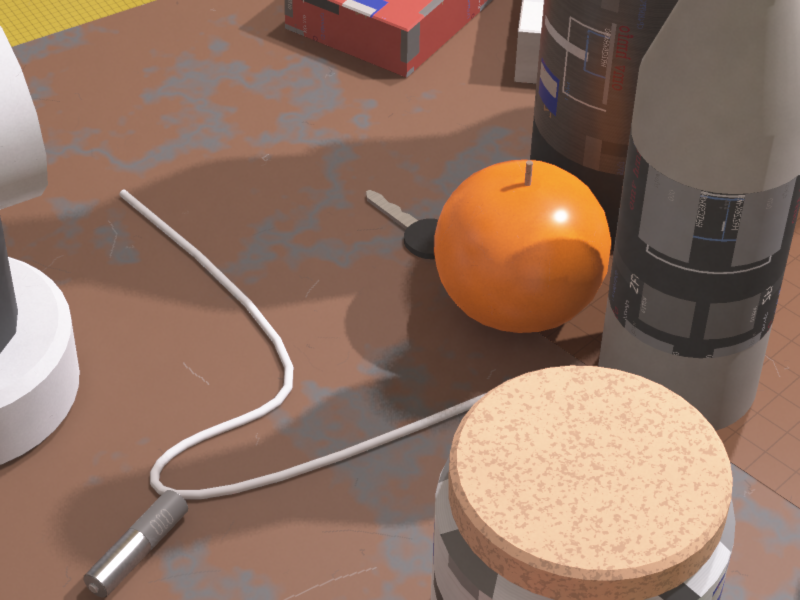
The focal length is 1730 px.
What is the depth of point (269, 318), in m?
0.675
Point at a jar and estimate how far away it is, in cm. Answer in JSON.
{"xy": [583, 494], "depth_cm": 47.9}
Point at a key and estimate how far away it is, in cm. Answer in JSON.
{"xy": [414, 228], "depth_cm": 71.0}
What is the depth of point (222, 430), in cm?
62.9
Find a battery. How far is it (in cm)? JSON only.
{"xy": [135, 543], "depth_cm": 58.1}
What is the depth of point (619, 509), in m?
0.475
